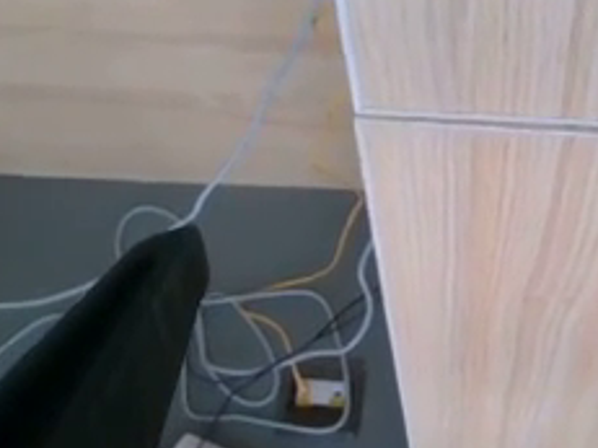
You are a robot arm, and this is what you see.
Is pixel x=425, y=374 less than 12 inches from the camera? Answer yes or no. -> no
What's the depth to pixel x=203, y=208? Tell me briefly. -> In this image, the depth of pixel x=203, y=208 is roughly 122.5 centimetres.
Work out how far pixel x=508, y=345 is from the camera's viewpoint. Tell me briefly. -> The range from the camera to pixel x=508, y=345 is 56.3 centimetres.
